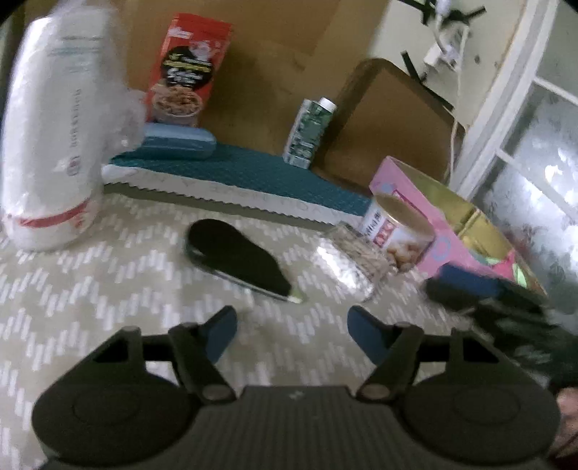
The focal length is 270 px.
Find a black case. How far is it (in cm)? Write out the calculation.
Pixel: (235, 260)
Endpoints: (185, 234), (285, 275)
Span in pixels = sqrt((285 - 185)^2 + (275 - 234)^2) = 108 px
Physical span: about 7.9 cm
Distance = focal length * physical span / span in pixels = 270 * 7.9 / 108 = 19.8 cm
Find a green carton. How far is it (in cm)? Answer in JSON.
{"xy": [310, 133], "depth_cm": 42.9}
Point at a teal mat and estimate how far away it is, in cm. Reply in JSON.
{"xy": [252, 169], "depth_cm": 36.1}
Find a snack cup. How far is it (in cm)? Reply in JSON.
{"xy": [397, 227], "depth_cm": 26.1}
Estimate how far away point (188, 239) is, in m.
0.18
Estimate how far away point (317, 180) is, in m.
0.43
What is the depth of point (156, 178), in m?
0.24
